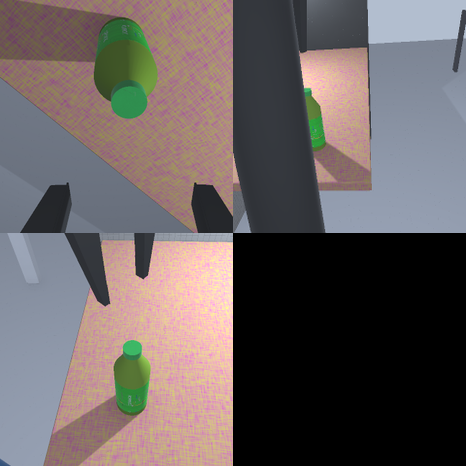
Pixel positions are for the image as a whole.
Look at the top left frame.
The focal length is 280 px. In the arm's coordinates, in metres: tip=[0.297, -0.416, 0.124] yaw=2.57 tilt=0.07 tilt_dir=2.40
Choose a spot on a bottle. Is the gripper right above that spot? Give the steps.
Bottle: at (124, 67)
Spot straight below the gripper: (122, 91)
Offset right in the picture ≈ 0.003 m
Offset up in the picture ≈ 0.008 m
Picture right, in the arm's axes = (cos(yaw), sin(yaw)) = (cos(2.57), sin(2.57)) = (-0.841, 0.541)
Picture up, in the arm's axes = (-sin(yaw), cos(yaw)) = (-0.541, -0.841)
Move = offset right · picture right + offset up · picture up = 0.003 · (-0.841, 0.541) + 0.008 · (-0.541, -0.841) = (-0.007, -0.005) m
Goal = tip + move = (0.297, -0.416) + (-0.007, -0.005) = (0.290, -0.421) m
Distance to move = √((-0.007)² + (-0.005)²) = 0.009 m
Lined up (within 0.02 m)? 0.009 < 0.02, so yes
